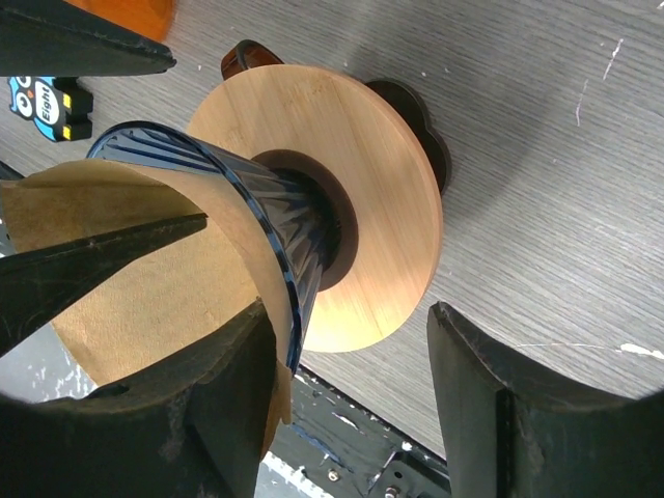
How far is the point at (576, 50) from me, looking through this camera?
It's roughly 7.6 in from the lens.

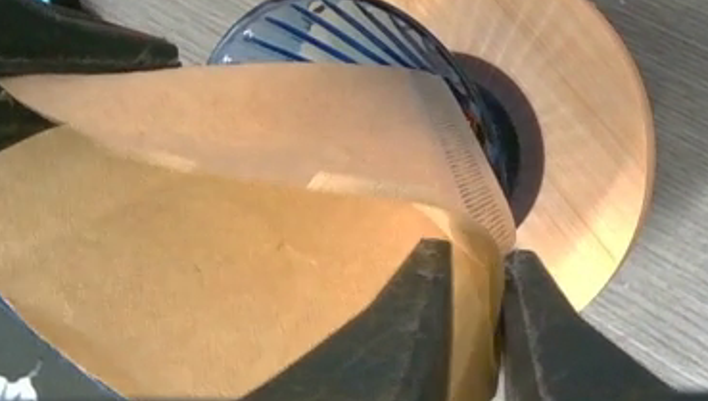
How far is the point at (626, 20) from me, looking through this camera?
It's roughly 11.9 in from the lens.

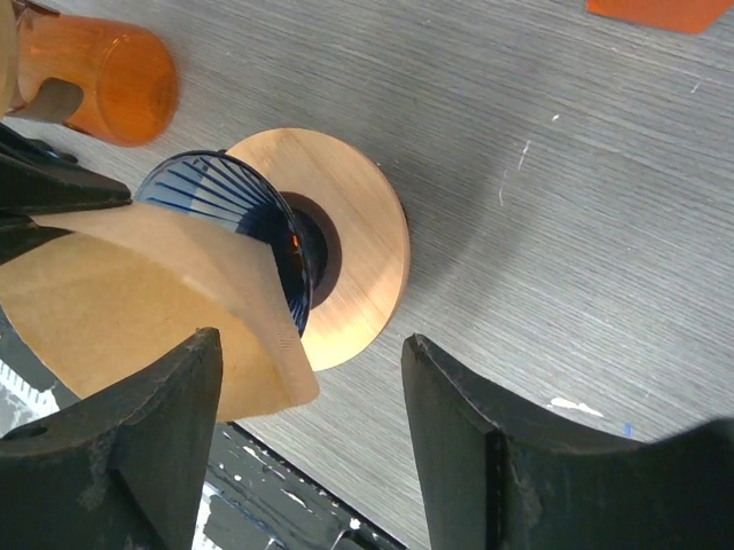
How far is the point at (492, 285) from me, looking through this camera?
It's roughly 12.1 in from the lens.

